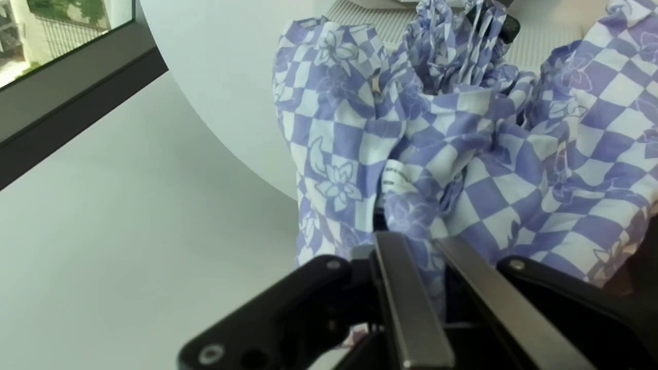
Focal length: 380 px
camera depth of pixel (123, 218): 117.7 centimeters.
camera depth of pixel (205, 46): 81.2 centimeters.
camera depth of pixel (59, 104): 135.2 centimeters.
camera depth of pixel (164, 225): 118.1 centimeters.
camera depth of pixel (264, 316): 9.0 centimeters.
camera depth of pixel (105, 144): 134.5 centimeters.
